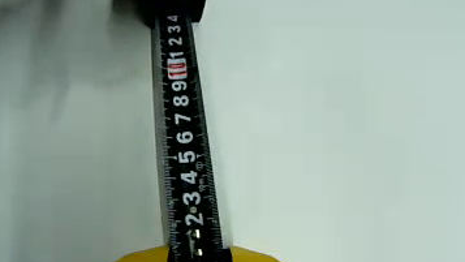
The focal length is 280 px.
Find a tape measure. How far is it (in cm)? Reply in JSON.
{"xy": [194, 237], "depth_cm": 10.8}
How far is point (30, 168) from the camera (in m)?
0.143
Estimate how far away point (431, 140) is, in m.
0.145
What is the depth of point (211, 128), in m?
0.151
